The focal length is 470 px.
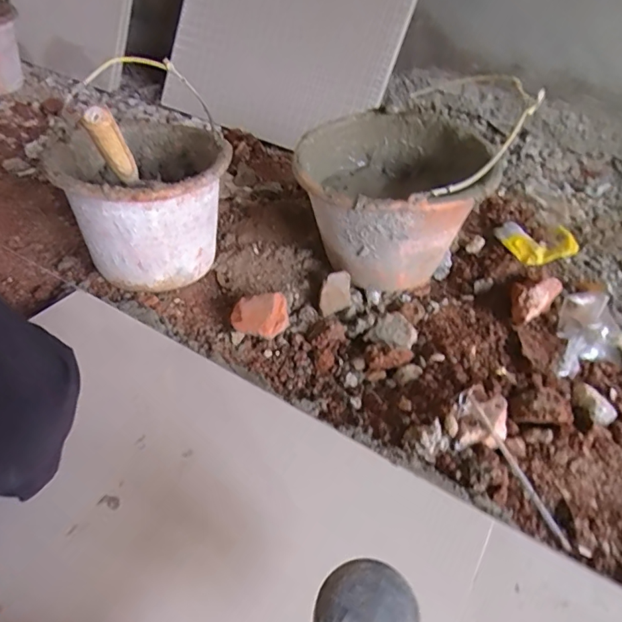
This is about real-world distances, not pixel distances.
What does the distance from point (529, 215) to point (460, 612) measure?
764 millimetres

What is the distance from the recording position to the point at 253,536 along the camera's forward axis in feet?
1.442

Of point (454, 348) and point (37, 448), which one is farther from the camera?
point (454, 348)

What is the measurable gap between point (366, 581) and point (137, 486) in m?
0.288

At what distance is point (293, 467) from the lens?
0.491m

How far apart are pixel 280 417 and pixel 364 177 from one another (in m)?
0.457

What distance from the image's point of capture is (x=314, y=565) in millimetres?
424

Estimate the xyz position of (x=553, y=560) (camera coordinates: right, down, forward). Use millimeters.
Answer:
(216, 222, 421)

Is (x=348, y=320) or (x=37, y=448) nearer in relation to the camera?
(x=37, y=448)

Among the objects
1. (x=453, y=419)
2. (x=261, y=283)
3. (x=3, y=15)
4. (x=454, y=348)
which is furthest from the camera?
(x=3, y=15)

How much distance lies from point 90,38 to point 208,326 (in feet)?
4.195

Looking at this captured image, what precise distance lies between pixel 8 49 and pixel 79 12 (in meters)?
0.305

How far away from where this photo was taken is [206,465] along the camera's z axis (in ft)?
1.589

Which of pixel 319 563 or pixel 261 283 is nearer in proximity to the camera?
pixel 319 563

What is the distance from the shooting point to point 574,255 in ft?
2.780

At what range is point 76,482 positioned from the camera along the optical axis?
18.20 inches

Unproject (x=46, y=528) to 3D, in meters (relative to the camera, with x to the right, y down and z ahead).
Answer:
(-0.238, 0.196, 0.426)

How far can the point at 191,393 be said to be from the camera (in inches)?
21.58

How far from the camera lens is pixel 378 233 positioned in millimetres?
651

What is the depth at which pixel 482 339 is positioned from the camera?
701 millimetres

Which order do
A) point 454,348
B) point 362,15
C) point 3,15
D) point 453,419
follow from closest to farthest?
point 453,419 < point 454,348 < point 362,15 < point 3,15

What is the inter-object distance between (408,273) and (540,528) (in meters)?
0.377

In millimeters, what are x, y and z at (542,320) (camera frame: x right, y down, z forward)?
(356, 15, 727)
